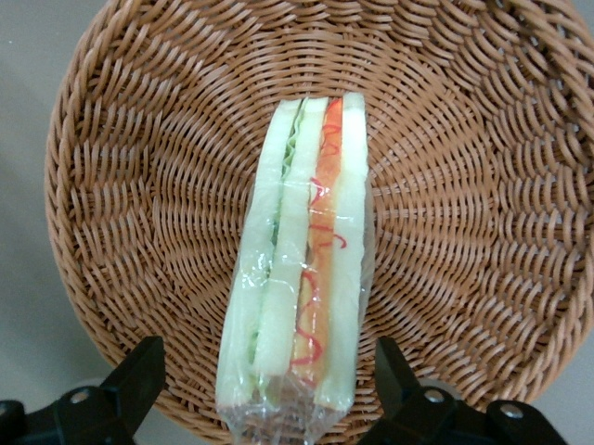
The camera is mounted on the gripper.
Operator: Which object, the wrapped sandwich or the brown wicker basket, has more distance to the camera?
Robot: the brown wicker basket
